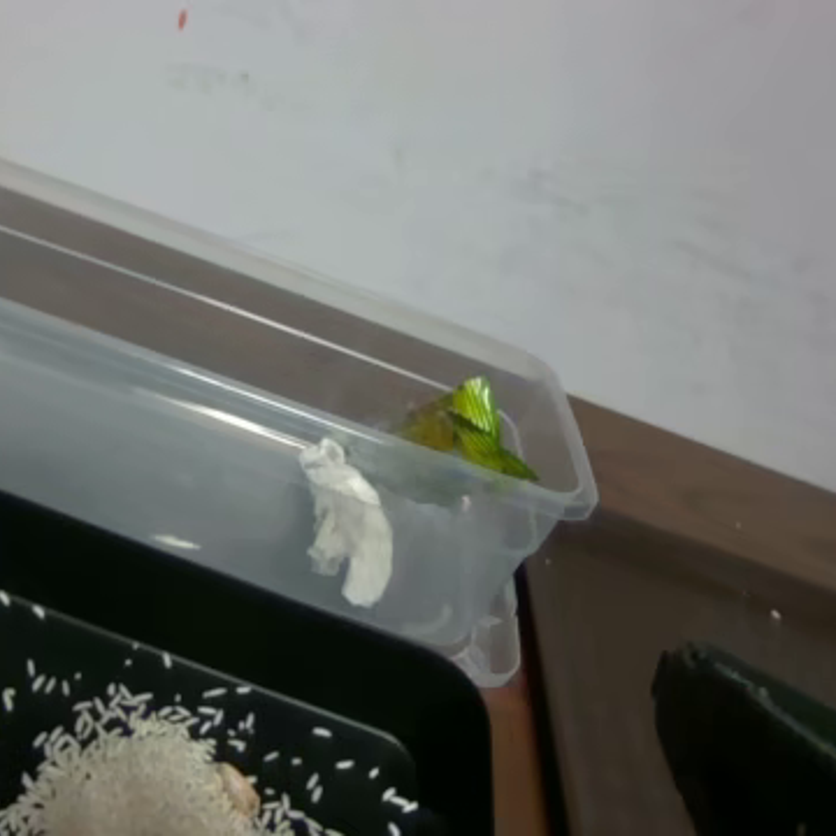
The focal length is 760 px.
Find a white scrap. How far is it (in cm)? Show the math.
Location: (354, 530)
Opposite edges: (316, 525), (385, 518)
Apparent span = √((385 - 316)² + (525 - 518)²) = 69 px
True span ≈ 2.7 cm
Depth = focal length · true span / apparent span = 760 · 2.7 / 69 = 29.7 cm
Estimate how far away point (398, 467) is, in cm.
27.3
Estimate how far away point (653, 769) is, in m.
0.32
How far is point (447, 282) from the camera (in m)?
0.58
